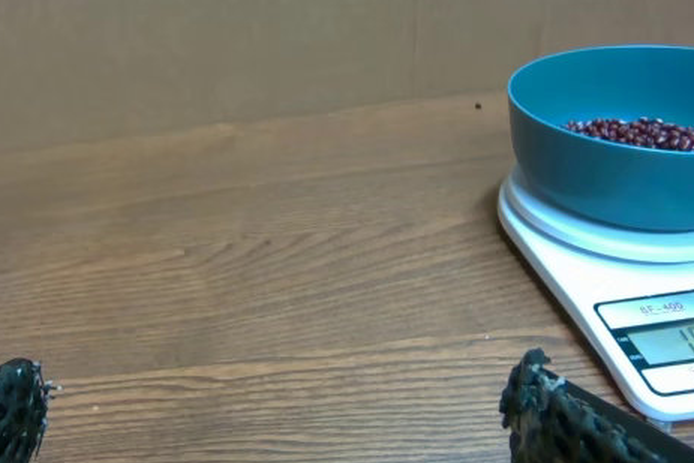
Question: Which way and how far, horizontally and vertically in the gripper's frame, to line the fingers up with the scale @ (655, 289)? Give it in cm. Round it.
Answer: 21 centimetres to the right, then 8 centimetres down

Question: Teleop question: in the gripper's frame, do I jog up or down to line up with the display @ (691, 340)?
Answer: down

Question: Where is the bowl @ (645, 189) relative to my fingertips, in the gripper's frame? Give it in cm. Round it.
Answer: 19 centimetres to the right, then 3 centimetres down, then 17 centimetres forward

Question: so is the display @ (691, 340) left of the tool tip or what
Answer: no

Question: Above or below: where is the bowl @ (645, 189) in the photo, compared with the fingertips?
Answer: above

